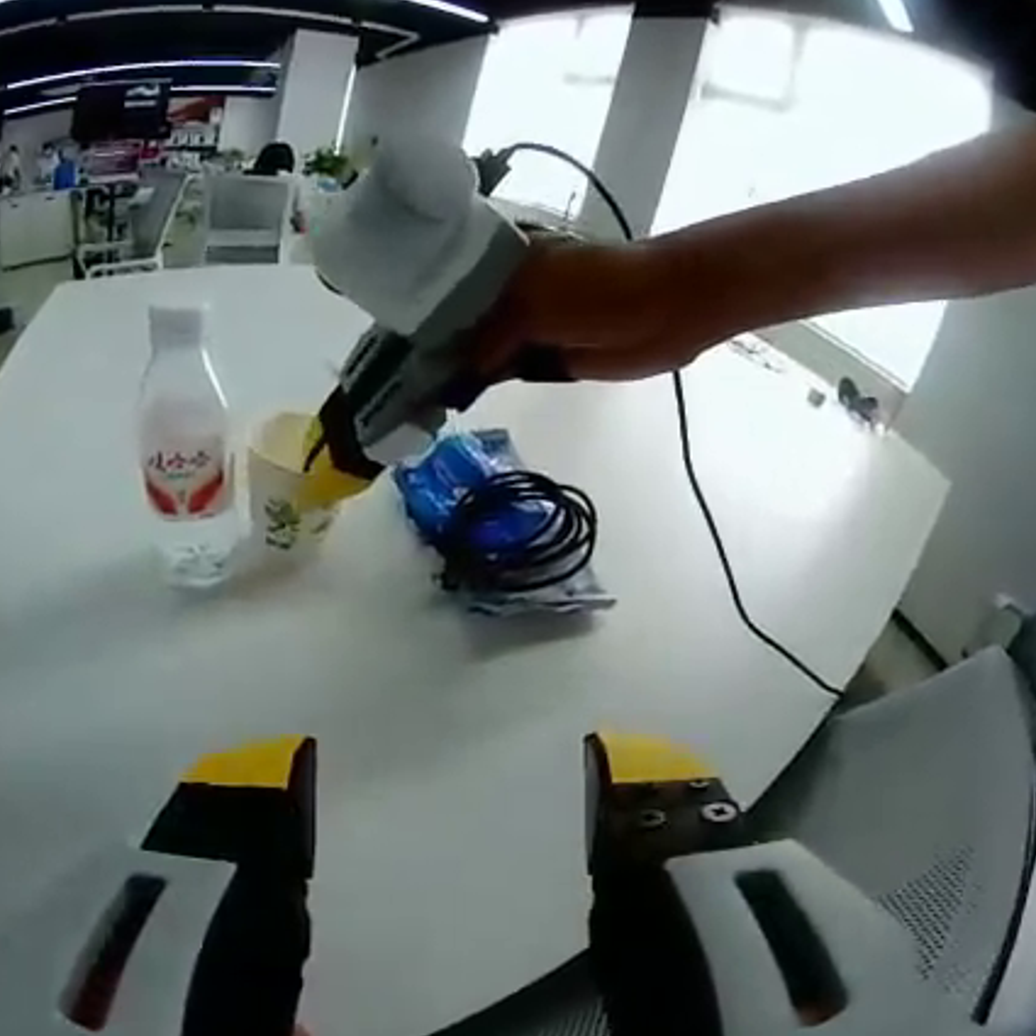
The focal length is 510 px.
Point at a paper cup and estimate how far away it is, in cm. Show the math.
Position in the image: (286, 530)
Opposite edges: (292, 413), (292, 557)
Apparent size = 557 − 413 = 144 px
Actual size ≈ 9.2 cm
Depth = focal length × actual size ÷ apparent size = 510 × 9.2 ÷ 144 = 32.6 cm
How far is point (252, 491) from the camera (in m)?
0.29
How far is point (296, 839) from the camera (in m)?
0.08
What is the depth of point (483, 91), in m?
3.49
